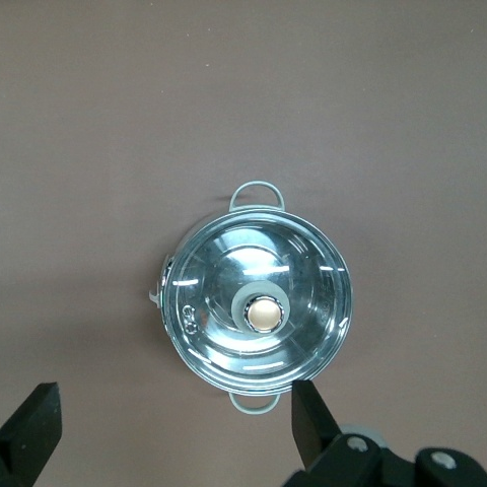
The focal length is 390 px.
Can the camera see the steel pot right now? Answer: yes
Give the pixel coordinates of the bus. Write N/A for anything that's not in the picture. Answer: N/A
